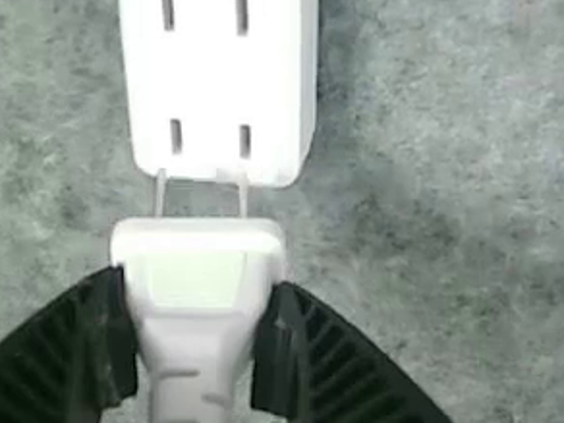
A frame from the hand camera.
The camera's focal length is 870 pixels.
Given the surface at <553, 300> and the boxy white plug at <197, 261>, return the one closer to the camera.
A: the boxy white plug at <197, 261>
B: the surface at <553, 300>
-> A: the boxy white plug at <197, 261>
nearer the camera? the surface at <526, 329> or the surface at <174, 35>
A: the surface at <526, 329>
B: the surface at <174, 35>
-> B: the surface at <174, 35>
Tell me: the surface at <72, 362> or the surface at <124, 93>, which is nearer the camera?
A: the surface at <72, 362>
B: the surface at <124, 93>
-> A: the surface at <72, 362>
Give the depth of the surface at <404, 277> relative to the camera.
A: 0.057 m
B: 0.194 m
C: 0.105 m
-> B: 0.194 m
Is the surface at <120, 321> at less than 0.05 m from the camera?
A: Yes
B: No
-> B: No
